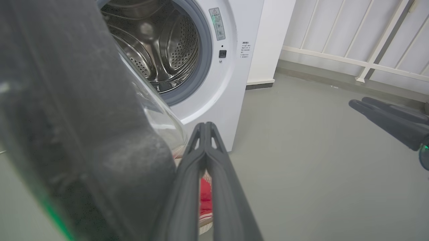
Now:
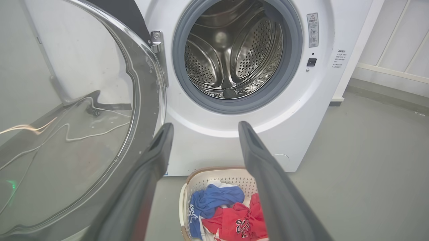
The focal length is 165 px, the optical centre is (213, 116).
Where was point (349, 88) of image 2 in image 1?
[279, 70]
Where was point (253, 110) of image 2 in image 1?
[181, 101]
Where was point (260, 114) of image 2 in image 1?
[188, 105]
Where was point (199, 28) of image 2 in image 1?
[119, 19]
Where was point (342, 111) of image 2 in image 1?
[273, 91]
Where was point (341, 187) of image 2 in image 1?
[269, 157]
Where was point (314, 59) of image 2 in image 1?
[224, 51]
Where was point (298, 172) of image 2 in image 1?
[235, 151]
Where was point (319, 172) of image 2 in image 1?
[252, 147]
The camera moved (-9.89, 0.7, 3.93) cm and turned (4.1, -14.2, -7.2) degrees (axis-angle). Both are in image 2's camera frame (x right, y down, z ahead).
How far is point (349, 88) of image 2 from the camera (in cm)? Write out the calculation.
Same point in image 1: (279, 70)
Lens distortion: too large to triangulate
Depth ≈ 148.0 cm
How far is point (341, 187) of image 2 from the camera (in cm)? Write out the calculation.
Same point in image 1: (269, 157)
Lens distortion: too large to triangulate
Depth ≈ 65.7 cm
